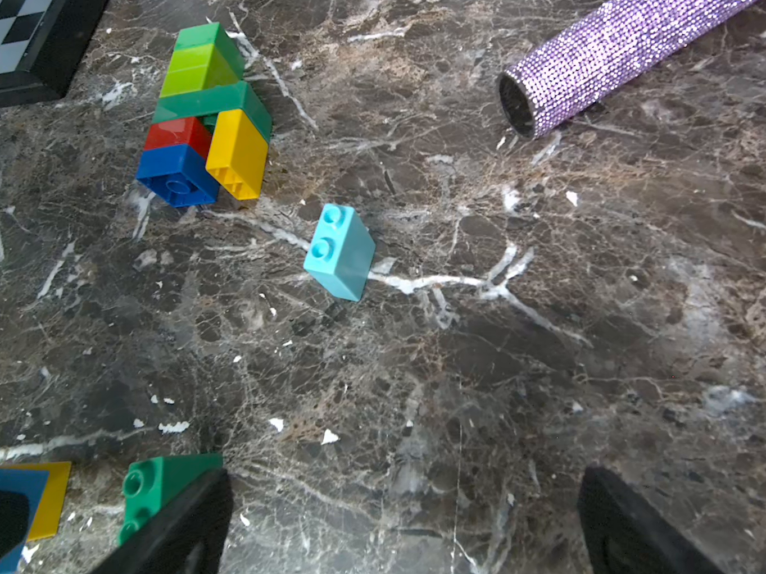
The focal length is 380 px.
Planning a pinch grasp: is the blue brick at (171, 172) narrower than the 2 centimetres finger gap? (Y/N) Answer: N
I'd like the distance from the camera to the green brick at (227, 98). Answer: Approximately 23.0 centimetres.
